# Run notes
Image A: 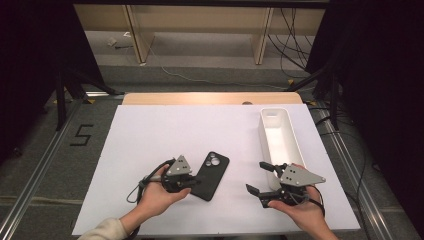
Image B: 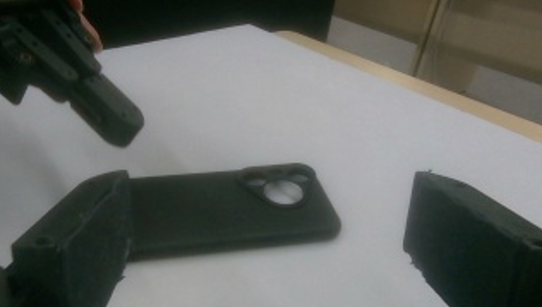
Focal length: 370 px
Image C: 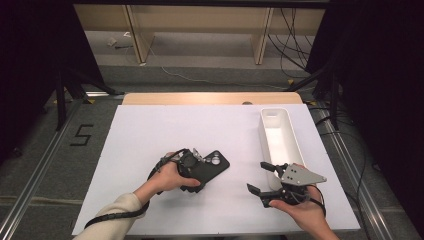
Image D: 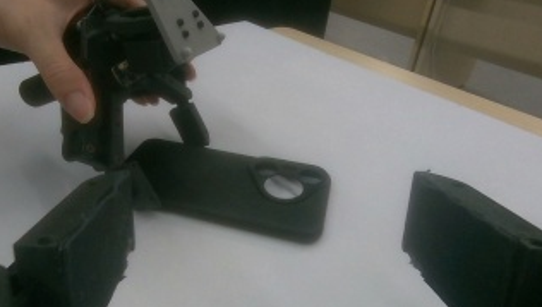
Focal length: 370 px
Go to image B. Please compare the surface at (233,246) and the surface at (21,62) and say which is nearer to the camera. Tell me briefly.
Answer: The surface at (21,62) is the nearer one.
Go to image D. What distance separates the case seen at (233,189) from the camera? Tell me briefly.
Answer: I'd say 27.8cm.
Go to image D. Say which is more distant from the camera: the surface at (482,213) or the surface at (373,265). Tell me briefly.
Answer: The farther one is the surface at (373,265).
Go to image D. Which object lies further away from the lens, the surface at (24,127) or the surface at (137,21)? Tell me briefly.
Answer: Farther: the surface at (24,127)
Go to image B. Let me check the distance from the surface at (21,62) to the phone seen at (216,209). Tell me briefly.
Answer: Roughly 14.9cm.
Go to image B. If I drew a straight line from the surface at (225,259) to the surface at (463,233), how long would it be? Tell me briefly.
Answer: Roughly 17.5cm.
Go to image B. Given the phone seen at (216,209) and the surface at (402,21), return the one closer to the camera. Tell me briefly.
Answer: Should be the phone seen at (216,209).
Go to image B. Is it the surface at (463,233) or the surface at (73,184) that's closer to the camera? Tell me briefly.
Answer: The surface at (463,233) sits closer.
